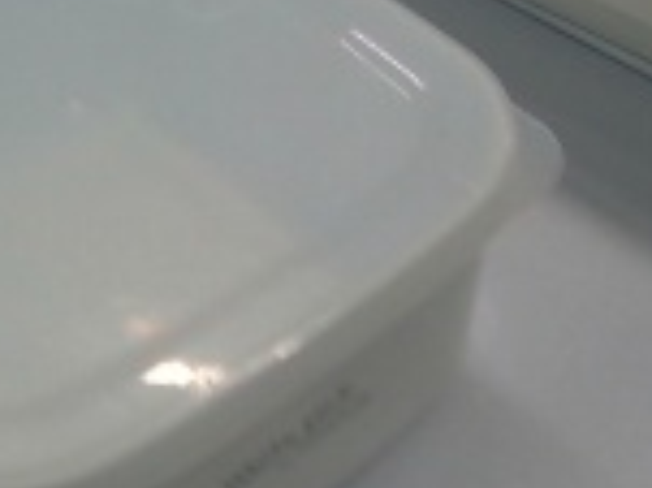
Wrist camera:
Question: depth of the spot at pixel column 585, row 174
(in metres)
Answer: Looking through the camera, the spot at pixel column 585, row 174 is about 0.227 metres away.

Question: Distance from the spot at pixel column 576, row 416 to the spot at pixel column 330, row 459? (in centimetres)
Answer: The distance from the spot at pixel column 330, row 459 to the spot at pixel column 576, row 416 is 4.9 centimetres.

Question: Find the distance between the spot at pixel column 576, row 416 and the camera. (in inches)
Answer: Relative to the camera, the spot at pixel column 576, row 416 sits at a depth of 7.3 inches.

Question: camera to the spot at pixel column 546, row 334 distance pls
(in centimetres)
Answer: The depth of the spot at pixel column 546, row 334 is 19.9 centimetres.

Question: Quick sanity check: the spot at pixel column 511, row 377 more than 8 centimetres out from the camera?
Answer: yes

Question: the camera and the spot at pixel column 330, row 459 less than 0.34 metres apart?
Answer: yes

